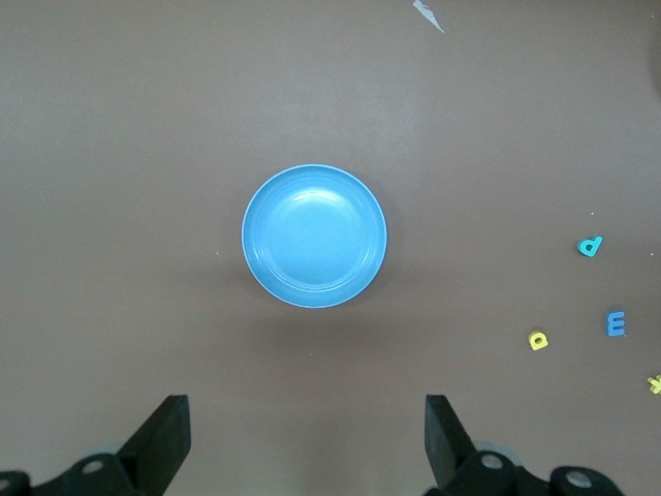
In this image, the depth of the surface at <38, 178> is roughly 55.0 centimetres.
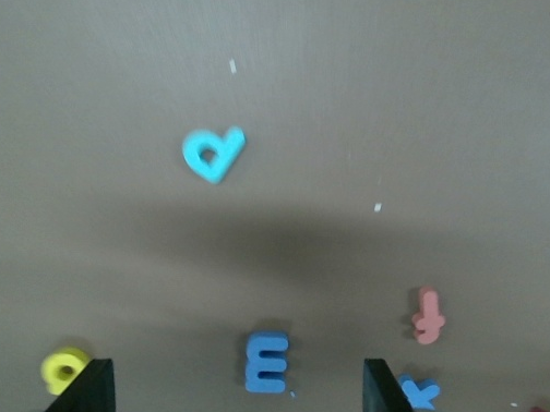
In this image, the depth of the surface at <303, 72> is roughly 22.6 centimetres.
